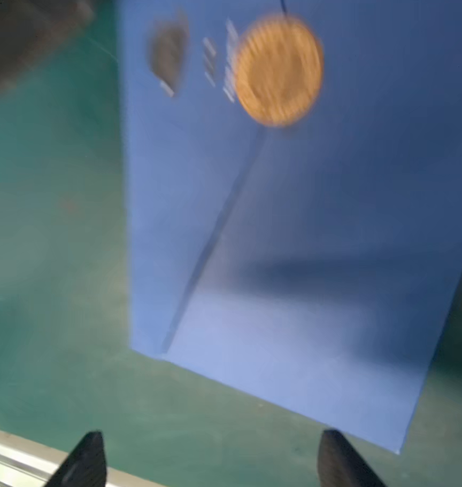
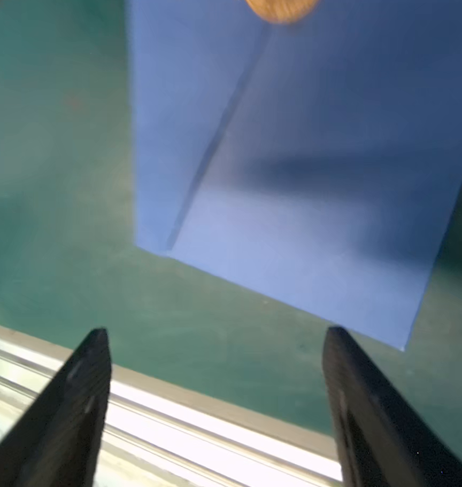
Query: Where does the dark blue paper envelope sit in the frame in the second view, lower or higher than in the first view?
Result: Higher
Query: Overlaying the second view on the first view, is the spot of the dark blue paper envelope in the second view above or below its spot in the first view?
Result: Above
